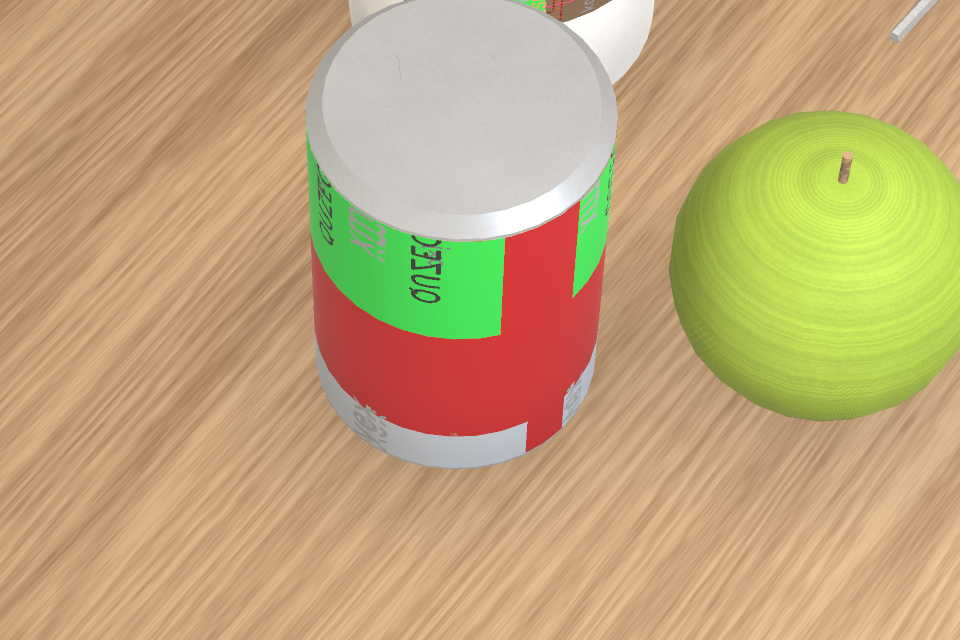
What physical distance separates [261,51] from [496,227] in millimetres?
186

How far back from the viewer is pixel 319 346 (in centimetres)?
77.8

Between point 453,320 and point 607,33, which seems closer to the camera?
point 453,320

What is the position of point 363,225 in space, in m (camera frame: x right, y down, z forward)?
(-0.027, -0.022, 0.704)

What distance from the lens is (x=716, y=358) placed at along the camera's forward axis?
0.764 meters

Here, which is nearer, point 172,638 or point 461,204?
point 461,204

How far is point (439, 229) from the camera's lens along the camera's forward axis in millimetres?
695

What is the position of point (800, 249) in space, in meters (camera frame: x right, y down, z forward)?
(0.079, -0.017, 0.741)

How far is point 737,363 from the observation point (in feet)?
2.489

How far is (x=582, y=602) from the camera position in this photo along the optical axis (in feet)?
2.505

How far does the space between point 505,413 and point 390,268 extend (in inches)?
2.63

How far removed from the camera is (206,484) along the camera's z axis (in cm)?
78.0

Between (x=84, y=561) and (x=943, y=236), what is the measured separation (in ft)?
0.757

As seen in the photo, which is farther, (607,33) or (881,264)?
(607,33)

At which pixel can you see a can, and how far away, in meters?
(458, 227), 0.695 meters

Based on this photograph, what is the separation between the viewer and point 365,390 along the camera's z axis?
763 millimetres

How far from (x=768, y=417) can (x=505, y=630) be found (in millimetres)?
95

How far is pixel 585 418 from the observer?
79.4cm
